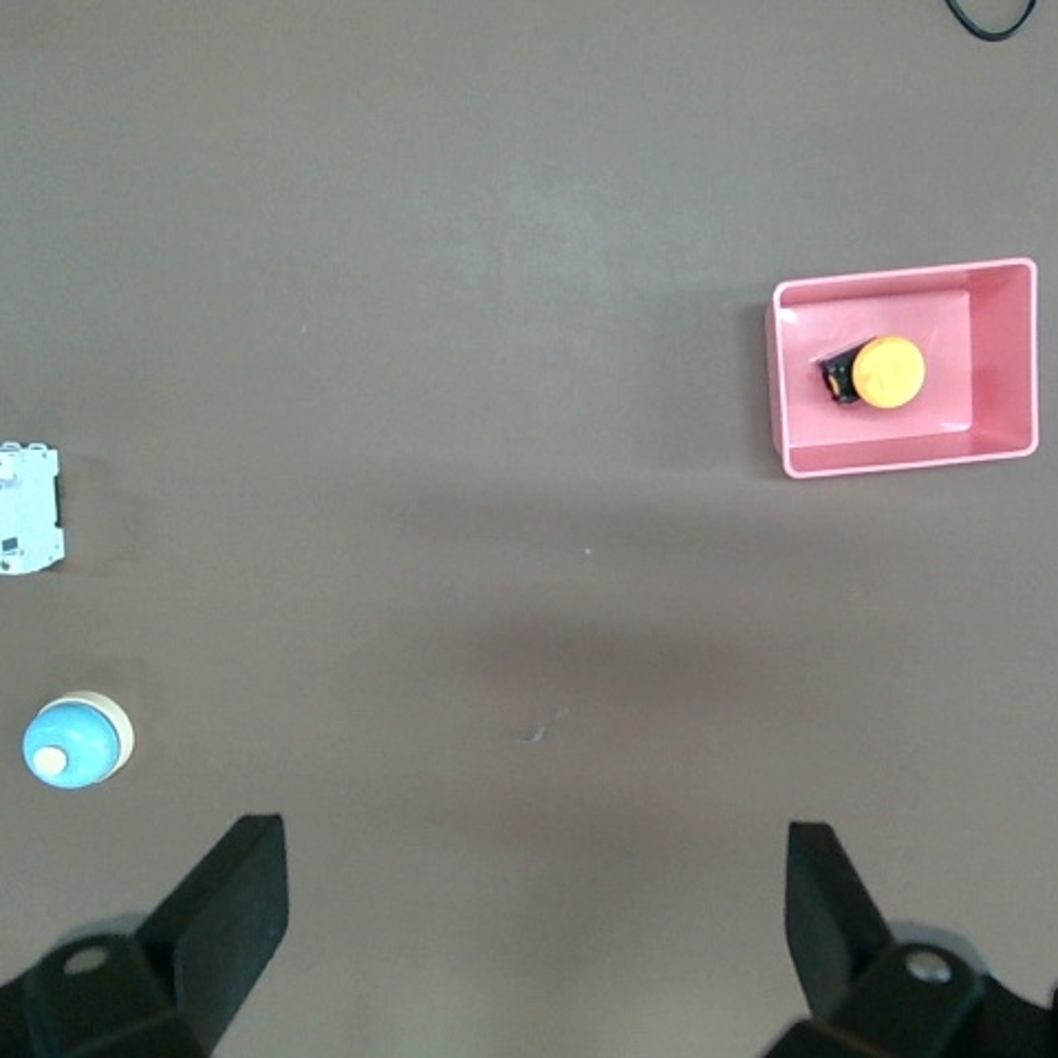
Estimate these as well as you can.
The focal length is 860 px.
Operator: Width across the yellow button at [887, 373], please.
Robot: 0.040 m
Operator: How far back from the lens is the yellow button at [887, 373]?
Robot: 0.462 m
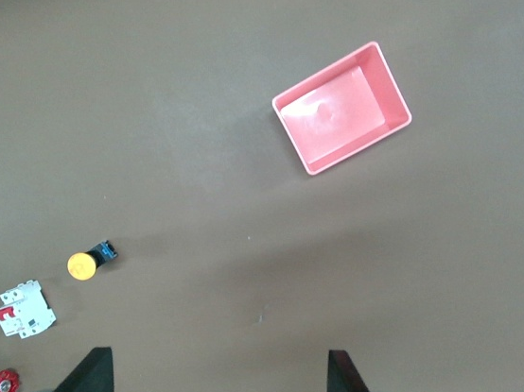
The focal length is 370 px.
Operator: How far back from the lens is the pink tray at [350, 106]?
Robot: 0.515 m
